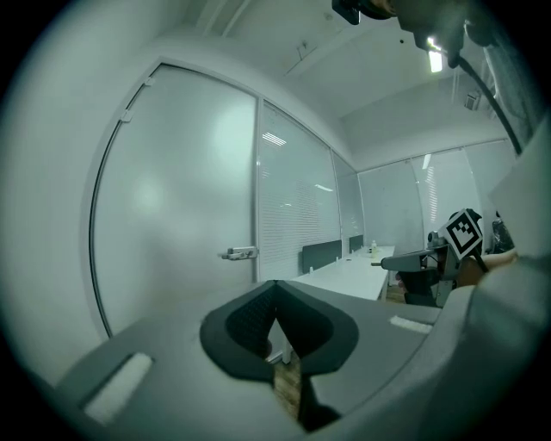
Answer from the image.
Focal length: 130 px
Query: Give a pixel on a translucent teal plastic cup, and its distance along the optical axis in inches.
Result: I can't spot any translucent teal plastic cup.
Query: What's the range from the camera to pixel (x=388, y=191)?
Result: The camera depth at pixel (x=388, y=191) is 76.4 inches.
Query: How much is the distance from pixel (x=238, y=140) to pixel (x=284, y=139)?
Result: Straight-line distance, pixel (x=238, y=140) to pixel (x=284, y=139): 18.9 inches.
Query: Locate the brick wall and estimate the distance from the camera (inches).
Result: I can't tell, because I don't see any brick wall.
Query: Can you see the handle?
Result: Yes.
